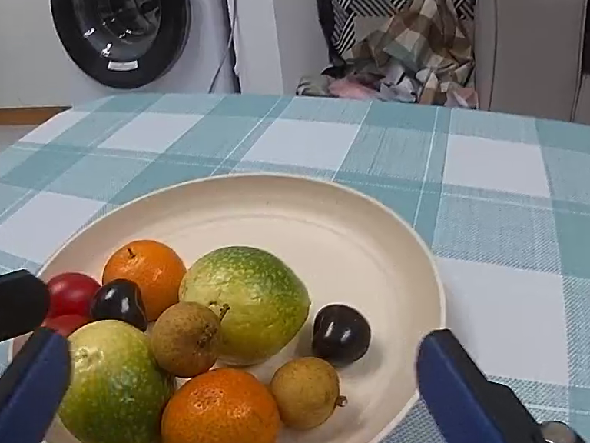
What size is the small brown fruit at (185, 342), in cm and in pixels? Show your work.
Actual size ~ 2.8 cm
Endpoints: (185, 303), (185, 377)
Size in pixels = 377 - 303 = 74 px
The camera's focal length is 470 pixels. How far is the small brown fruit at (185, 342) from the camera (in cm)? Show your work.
Depth = focal length * actual size / size in pixels = 470 * 2.8 / 74 = 17.8 cm
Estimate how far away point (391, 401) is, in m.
0.172
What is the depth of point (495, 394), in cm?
7.4
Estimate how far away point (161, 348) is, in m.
0.168
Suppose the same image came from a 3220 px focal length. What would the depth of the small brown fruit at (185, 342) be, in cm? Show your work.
Depth = focal length * actual size / size in pixels = 3220 * 2.8 / 74 = 121.8 cm
